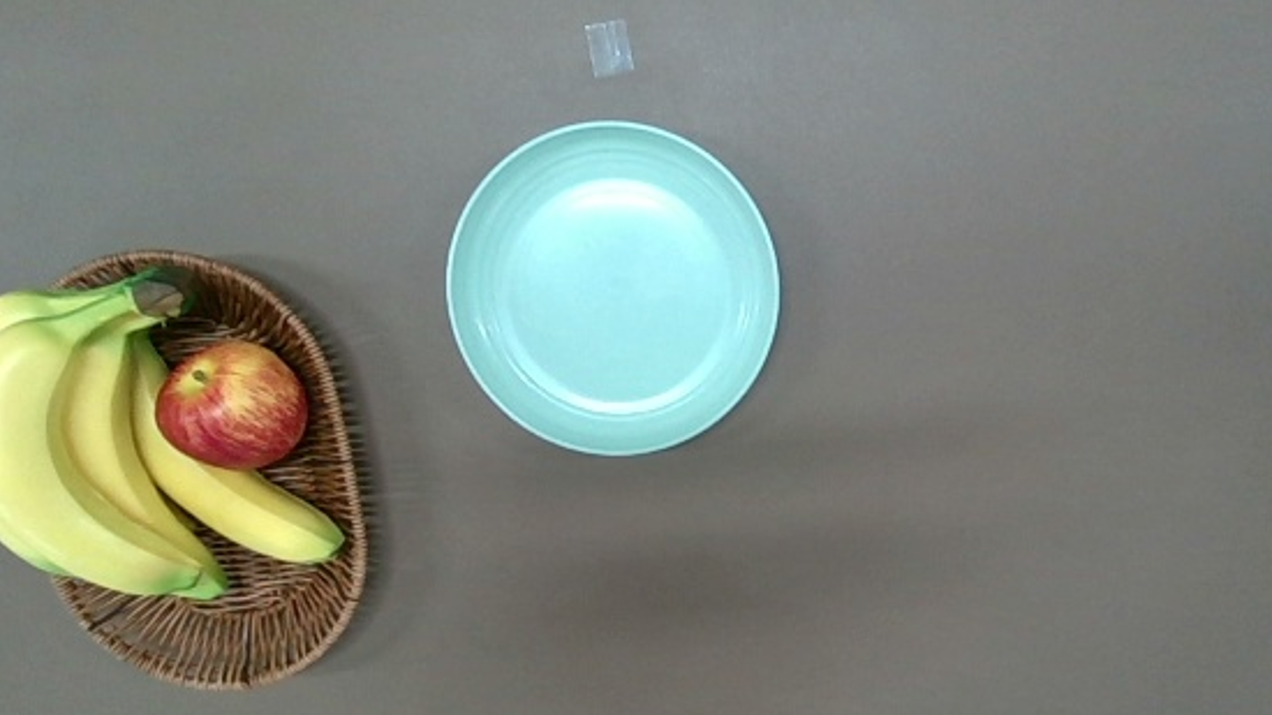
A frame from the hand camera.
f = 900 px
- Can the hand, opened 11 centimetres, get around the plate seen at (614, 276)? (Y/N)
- N
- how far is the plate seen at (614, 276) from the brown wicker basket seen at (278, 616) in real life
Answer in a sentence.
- The real-world distance between the brown wicker basket seen at (278, 616) and the plate seen at (614, 276) is approximately 31.7 centimetres.
